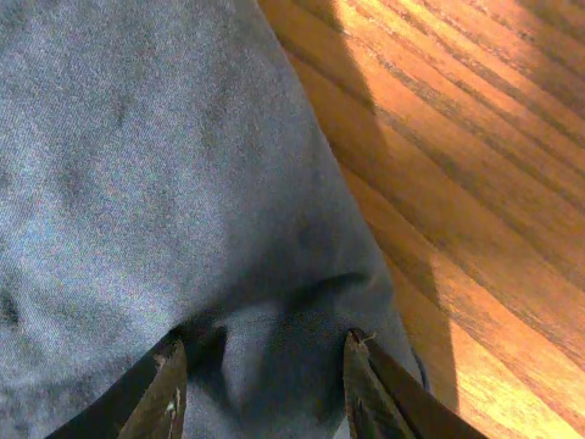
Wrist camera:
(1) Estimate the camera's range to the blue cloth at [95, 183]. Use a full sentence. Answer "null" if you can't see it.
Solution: The blue cloth at [95, 183] lies at roughly 10.5 cm from the camera.
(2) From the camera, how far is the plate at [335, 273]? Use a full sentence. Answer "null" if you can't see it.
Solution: null
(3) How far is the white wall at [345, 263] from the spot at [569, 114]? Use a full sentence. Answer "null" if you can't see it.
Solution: null
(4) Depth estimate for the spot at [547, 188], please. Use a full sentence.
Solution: The distance between the lens and the spot at [547, 188] is 12.0 cm.
